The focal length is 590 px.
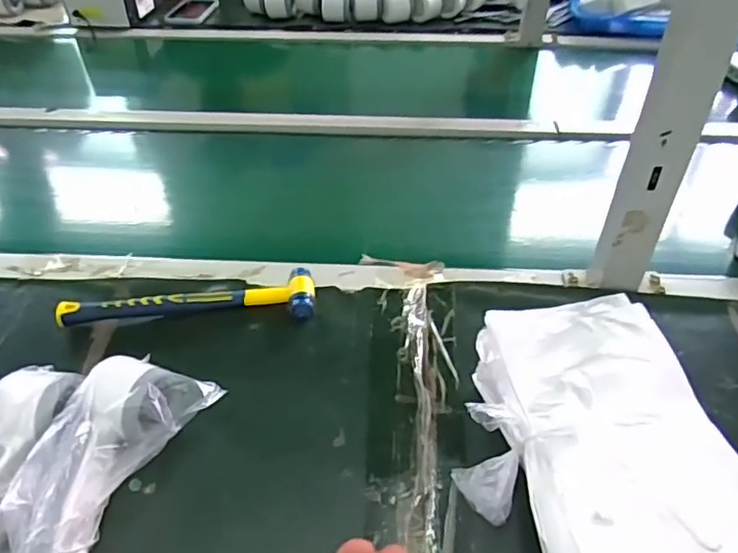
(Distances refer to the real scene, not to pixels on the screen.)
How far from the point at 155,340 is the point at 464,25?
90.5 centimetres

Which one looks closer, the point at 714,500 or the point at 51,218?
the point at 714,500

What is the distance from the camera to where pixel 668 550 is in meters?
0.359

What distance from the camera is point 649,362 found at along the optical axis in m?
0.454

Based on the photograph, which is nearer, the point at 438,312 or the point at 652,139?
the point at 652,139

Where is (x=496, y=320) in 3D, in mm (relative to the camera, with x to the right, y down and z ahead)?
(105, 36, 485)

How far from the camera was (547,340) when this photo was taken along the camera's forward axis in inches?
18.48

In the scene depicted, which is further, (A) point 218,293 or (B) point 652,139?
(A) point 218,293

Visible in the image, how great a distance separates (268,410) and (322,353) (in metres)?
0.075

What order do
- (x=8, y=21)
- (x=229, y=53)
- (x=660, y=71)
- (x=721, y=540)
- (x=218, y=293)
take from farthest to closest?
(x=229, y=53) > (x=8, y=21) > (x=218, y=293) > (x=660, y=71) > (x=721, y=540)

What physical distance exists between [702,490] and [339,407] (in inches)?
10.77

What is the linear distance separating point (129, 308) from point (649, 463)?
465 millimetres

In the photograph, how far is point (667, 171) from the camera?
498mm

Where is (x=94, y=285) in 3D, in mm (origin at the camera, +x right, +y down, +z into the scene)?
(-290, 9, 622)

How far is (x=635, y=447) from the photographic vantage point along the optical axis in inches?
16.03

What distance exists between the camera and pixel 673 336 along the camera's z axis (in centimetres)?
55.3

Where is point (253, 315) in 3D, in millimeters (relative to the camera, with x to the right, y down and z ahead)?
(-112, 38, 573)

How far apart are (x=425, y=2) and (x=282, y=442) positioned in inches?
38.28

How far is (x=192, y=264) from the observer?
647 millimetres

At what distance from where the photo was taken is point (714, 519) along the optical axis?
371 mm

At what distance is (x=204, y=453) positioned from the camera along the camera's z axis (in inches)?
18.85

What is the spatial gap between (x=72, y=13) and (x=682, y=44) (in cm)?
109.9

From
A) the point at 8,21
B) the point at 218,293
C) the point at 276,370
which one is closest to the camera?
the point at 276,370
